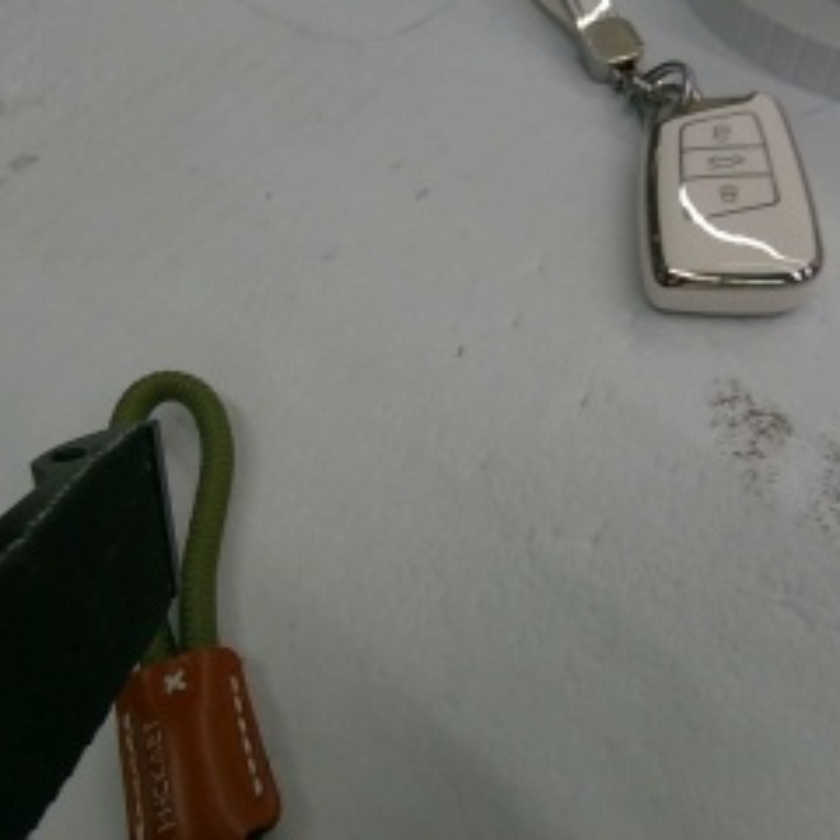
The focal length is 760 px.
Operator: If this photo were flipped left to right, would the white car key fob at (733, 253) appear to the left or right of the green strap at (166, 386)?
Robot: left
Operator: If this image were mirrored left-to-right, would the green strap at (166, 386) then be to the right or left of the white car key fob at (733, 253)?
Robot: right
